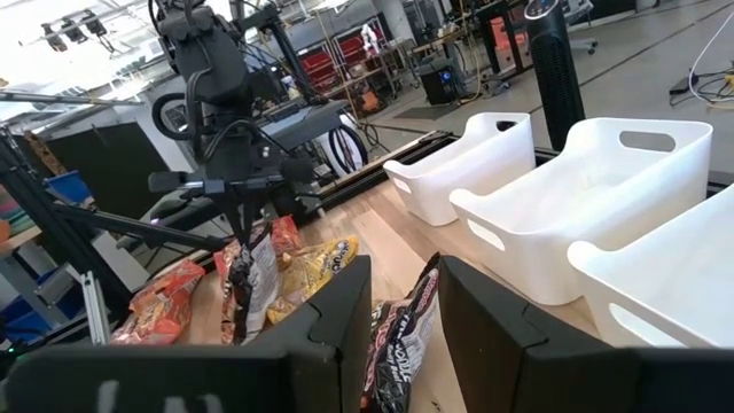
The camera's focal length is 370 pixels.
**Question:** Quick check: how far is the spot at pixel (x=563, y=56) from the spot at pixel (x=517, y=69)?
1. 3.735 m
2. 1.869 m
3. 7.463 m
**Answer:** 1

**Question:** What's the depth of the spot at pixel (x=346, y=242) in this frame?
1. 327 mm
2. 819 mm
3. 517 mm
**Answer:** 3

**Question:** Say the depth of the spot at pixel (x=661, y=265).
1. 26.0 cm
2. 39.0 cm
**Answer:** 1

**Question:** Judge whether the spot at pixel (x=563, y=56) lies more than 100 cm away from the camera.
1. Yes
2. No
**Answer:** 1

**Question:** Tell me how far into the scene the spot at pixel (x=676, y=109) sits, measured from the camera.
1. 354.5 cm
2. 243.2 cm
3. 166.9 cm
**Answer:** 2

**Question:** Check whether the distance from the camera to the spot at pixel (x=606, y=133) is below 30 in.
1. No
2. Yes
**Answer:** 2

